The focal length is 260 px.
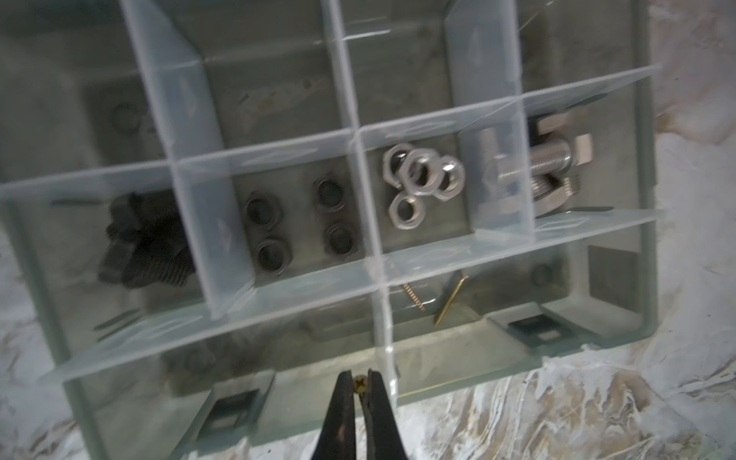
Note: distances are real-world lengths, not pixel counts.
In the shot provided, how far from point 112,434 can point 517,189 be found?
22.8 centimetres

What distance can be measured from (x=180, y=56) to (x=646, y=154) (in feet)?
0.768

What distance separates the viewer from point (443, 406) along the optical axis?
19.3 cm

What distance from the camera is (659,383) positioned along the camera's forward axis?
0.211 metres

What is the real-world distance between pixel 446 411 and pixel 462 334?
0.198ft

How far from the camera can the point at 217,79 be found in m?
0.147

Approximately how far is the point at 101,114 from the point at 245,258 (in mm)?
108

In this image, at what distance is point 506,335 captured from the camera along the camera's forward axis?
0.533 ft

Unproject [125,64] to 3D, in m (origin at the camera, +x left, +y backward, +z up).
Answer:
(0.129, -0.140, 0.089)

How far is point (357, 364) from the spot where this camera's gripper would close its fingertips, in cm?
8.8

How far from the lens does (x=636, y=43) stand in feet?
0.416

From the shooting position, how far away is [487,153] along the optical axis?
140mm

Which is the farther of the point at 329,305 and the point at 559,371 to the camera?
the point at 559,371

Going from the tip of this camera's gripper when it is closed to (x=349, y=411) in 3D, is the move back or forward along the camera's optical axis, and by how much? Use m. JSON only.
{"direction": "back", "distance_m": 0.020}

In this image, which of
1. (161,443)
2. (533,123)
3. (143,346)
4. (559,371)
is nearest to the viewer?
(143,346)

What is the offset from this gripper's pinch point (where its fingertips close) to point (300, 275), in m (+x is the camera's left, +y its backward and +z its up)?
(0.039, -0.072, 0.030)

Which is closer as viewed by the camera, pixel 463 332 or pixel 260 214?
pixel 260 214

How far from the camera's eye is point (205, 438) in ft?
0.428

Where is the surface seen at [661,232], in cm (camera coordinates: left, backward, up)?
(-22.4, -19.4, 0.6)

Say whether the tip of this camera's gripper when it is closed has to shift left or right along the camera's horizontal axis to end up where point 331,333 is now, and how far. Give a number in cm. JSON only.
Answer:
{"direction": "left", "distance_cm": 2.0}

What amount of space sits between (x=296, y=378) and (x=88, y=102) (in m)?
0.191

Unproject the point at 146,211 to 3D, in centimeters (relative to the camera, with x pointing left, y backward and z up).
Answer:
(11.4, -13.7, 1.5)

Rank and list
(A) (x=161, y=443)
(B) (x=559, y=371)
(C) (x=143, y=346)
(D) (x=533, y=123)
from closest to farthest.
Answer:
(C) (x=143, y=346) < (A) (x=161, y=443) < (D) (x=533, y=123) < (B) (x=559, y=371)

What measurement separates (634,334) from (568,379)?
0.076 m

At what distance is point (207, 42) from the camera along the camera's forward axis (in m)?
0.138

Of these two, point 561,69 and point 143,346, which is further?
point 561,69

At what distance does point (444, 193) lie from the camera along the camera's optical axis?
0.158m
